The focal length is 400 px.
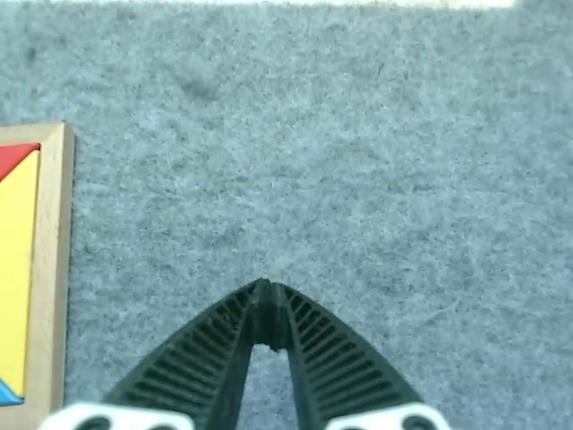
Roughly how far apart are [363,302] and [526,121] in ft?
0.356

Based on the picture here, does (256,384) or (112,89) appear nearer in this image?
(256,384)

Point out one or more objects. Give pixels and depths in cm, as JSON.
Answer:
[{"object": "tray", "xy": [58, 270], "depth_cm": 15.5}]

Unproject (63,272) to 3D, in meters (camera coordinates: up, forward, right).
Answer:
(-0.022, 0.157, -0.090)

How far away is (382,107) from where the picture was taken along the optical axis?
18.0 centimetres

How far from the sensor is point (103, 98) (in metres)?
0.181

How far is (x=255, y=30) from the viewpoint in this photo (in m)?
0.191

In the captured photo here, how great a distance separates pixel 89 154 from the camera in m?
0.174

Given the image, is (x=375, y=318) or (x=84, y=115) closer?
(x=375, y=318)

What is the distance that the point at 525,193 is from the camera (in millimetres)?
169

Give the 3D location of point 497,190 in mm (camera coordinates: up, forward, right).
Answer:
(10, 169, 84)

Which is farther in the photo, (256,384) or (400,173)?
(400,173)

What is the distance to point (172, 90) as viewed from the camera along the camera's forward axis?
0.598 ft

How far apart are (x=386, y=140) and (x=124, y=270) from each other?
12.1 cm

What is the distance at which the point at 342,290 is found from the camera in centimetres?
15.7

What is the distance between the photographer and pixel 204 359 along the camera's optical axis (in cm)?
8.9

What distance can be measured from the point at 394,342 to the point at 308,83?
0.116 m

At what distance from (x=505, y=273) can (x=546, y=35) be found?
0.386ft
